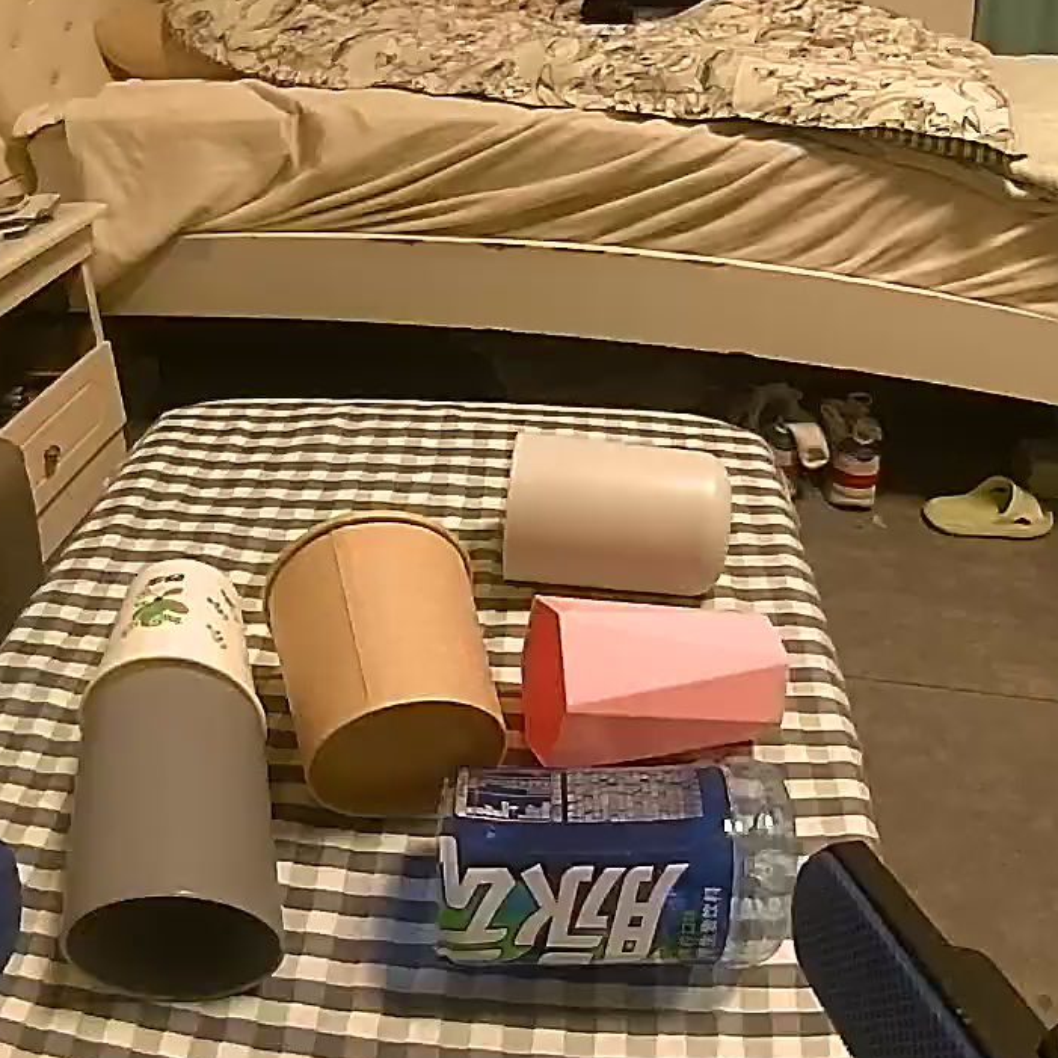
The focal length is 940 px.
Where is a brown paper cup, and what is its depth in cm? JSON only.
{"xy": [382, 658], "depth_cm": 31.4}
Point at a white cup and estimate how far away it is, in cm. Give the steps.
Pixel: (615, 516)
Opposite edges: (505, 505), (729, 527)
Span in the image = √((729 - 505)² + (527 - 505)²) = 225 px
Physical span ≈ 10.2 cm
Depth = focal length · physical span / span in the image = 940 · 10.2 / 225 = 42.6 cm
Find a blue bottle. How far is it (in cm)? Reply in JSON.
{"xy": [615, 868], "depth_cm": 25.5}
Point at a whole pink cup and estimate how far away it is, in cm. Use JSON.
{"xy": [651, 684], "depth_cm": 32.8}
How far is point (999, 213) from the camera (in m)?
1.025
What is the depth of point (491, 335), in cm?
172.1
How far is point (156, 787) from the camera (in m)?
0.281
